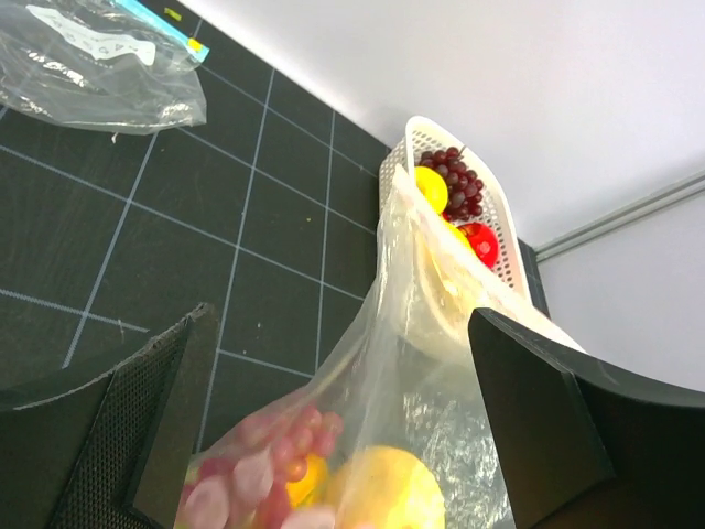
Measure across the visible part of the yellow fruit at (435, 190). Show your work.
Real span ≈ 6.3 cm
Endpoints: (419, 167), (445, 204)
Span in the image = √((445 - 419)² + (204 - 167)²) = 45 px
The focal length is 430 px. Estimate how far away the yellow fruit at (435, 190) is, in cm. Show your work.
Distance from the camera = focal length × real span / span in the image = 430 × 6.3 / 45 = 60.2 cm
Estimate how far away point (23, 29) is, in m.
0.351
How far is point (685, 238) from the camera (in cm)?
77.4
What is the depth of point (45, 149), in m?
0.339
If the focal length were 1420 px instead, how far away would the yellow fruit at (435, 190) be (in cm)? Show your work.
Distance from the camera = focal length × real span / span in the image = 1420 × 6.3 / 45 = 198.8 cm
